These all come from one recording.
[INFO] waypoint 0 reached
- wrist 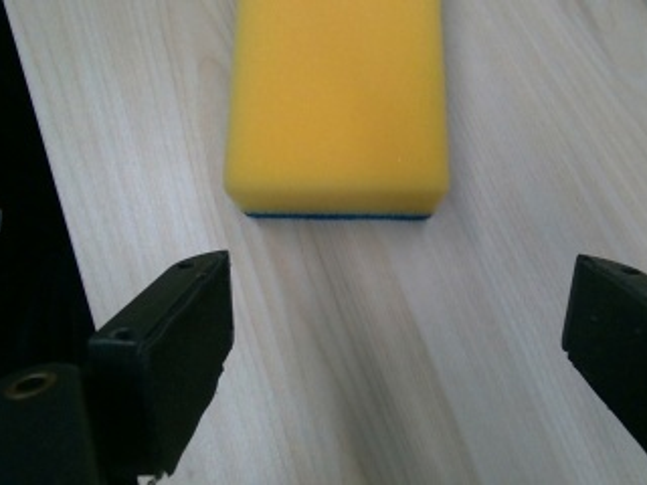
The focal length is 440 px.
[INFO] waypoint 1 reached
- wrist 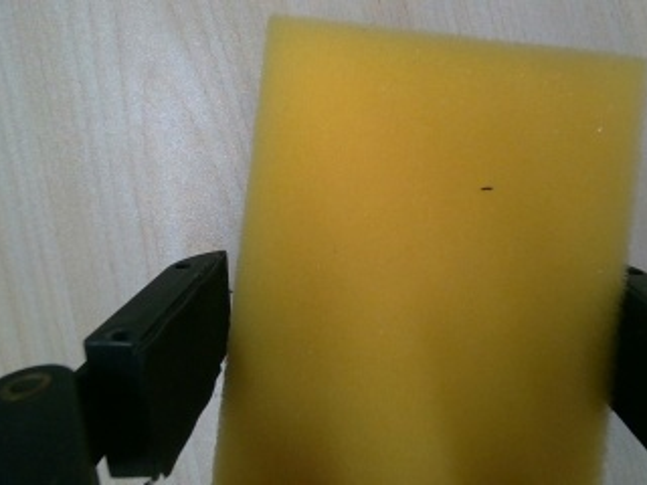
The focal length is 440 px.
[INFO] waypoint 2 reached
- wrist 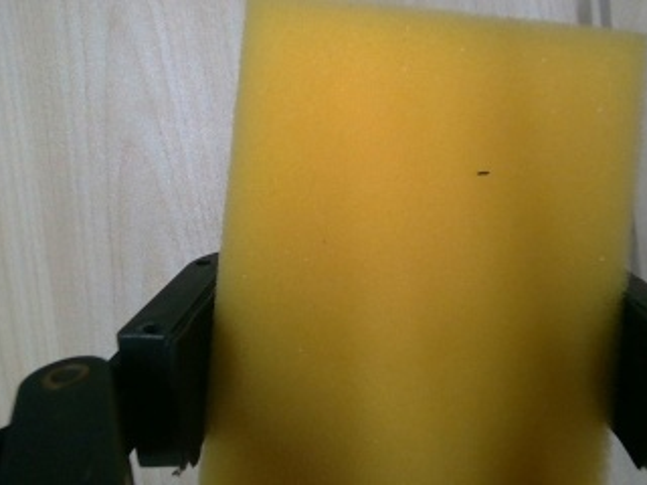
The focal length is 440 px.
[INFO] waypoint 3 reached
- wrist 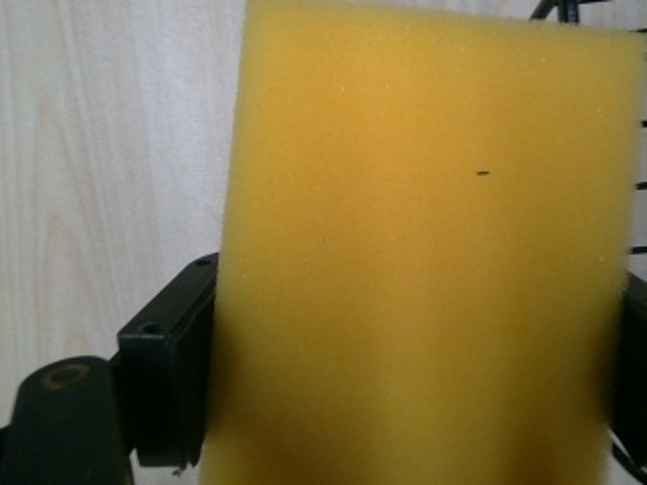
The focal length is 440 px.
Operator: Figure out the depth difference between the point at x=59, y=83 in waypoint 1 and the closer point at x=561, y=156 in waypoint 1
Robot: 1.7 in
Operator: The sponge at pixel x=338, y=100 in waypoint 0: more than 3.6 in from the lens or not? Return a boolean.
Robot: true
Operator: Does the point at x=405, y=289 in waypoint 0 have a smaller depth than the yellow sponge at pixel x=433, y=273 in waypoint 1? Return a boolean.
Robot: false
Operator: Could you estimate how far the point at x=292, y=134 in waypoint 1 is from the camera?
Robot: 3.0 in
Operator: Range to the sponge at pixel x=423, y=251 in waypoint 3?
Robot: 2.4 in
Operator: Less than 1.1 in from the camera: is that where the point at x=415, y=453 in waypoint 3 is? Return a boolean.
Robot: false
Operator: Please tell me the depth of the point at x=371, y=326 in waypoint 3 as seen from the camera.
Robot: 2.4 in
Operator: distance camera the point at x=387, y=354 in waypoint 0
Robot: 6.1 in
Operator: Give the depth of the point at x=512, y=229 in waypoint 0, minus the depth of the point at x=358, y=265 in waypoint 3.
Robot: 3.9 in
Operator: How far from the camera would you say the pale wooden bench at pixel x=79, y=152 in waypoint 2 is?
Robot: 6.0 in
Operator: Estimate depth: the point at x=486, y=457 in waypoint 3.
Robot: 2.4 in
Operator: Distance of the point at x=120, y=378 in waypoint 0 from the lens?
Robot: 2.5 in
